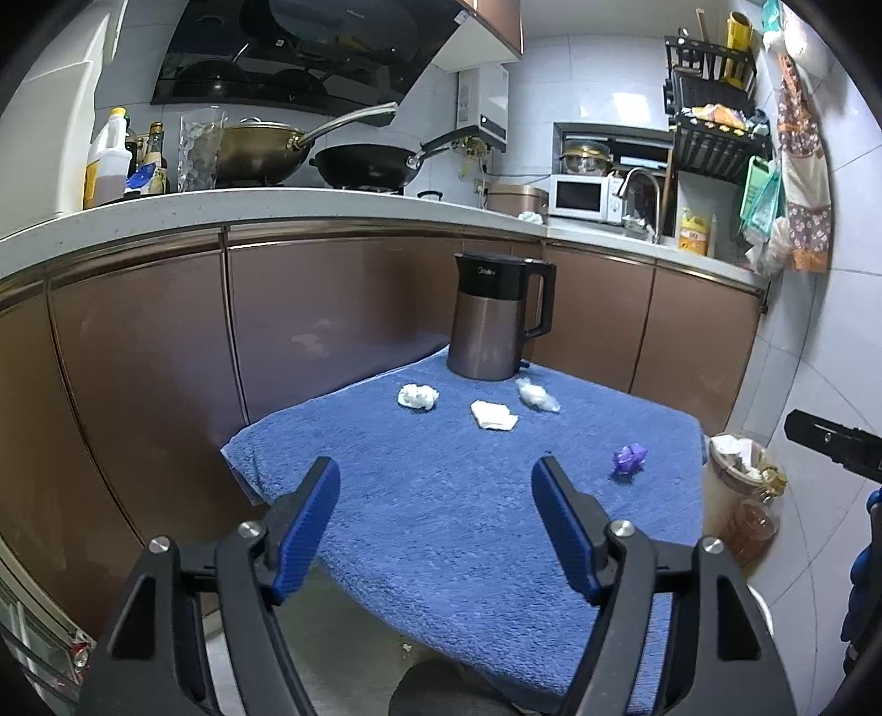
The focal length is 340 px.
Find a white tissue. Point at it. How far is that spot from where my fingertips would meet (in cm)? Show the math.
Where the fingertips would meet: at (435, 458), depth ≈ 13.1 cm
White tissue: at (491, 416), depth ≈ 51.5 cm
Ahead = object depth − fingertip depth = 51.5 − 13.1 = 38.4 cm
Right of the fingertips ≈ 8.5 cm
Down from the fingertips ≈ 3.7 cm
Straight-line distance = √(ahead² + right² + down²) = √(38.4² + 8.5² + 3.7²) = 39.5 cm
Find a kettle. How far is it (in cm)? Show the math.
Location: (488, 336)
Edges: (496, 380), (506, 255)
Size in the image = √((506 − 496)² + (380 − 255)²) = 125 px
Real size ≈ 24.2 cm
Distance = focal length × real size ÷ size in the image = 340 × 24.2 ÷ 125 = 65.8 cm
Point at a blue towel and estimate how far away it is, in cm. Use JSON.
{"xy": [436, 538], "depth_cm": 30.4}
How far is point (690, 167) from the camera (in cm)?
106.7
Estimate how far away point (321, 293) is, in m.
0.52
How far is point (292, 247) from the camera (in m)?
0.45
